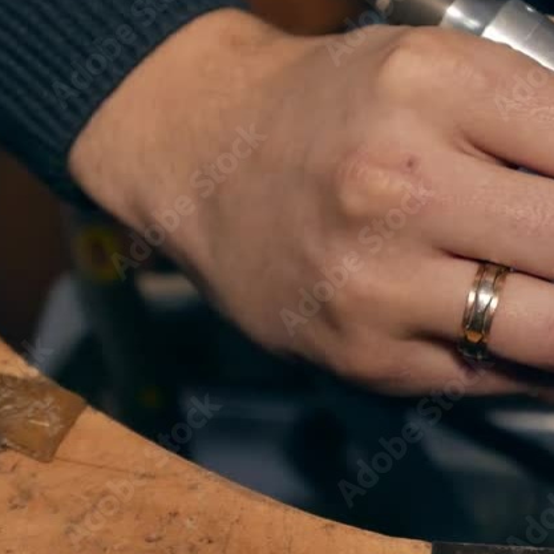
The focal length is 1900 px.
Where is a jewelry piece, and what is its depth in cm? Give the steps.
Pixel: (481, 310)
Endpoints: (468, 359), (493, 263)
Apparent size = √((493 − 468)² + (359 − 263)²) = 99 px
Actual size ≈ 2.0 cm
Distance = focal length × actual size / apparent size = 1900 × 2.0 / 99 = 38.4 cm
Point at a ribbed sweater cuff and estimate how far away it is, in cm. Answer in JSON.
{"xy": [49, 17], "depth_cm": 44.3}
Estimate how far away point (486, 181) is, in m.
0.38
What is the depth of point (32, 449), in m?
0.36
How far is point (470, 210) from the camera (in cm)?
38.0
